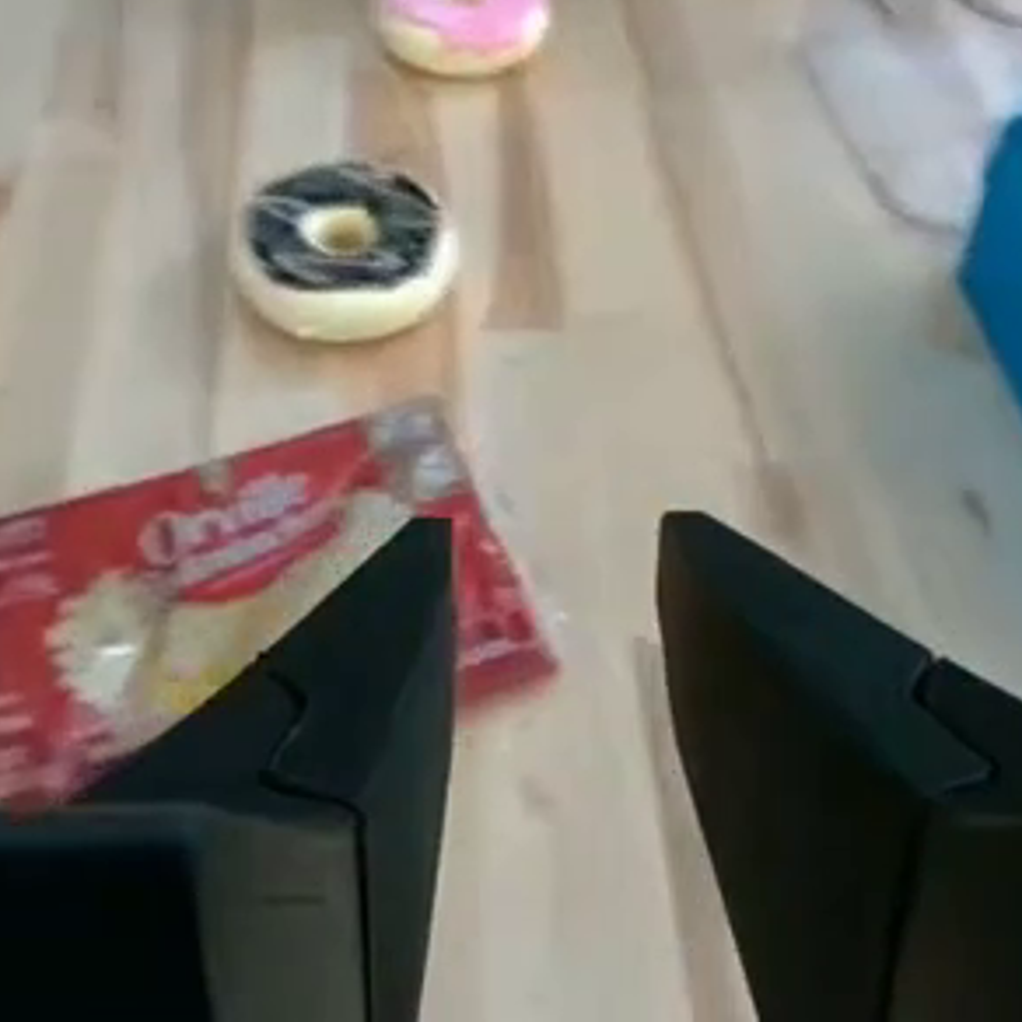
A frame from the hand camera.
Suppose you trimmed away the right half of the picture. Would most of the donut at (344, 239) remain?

yes

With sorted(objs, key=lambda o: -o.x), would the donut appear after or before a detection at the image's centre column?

after

